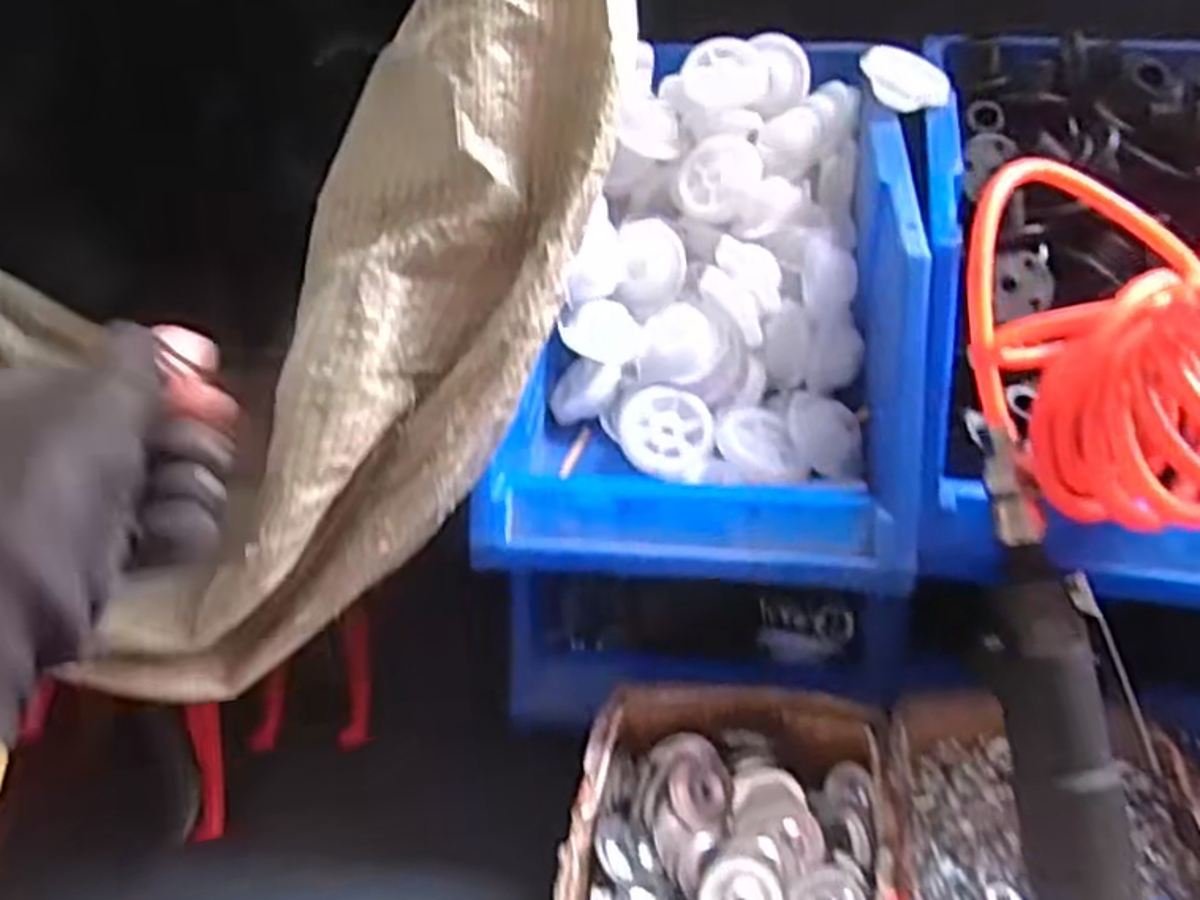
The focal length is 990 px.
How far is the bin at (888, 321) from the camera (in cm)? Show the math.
Edge pixels: (864, 99), (864, 596)
True size ≈ 26.0 cm
Size in pixels = 596 − 99 = 497 px
Distance = focal length × true size ÷ size in pixels = 990 × 26.0 ÷ 497 = 51.8 cm
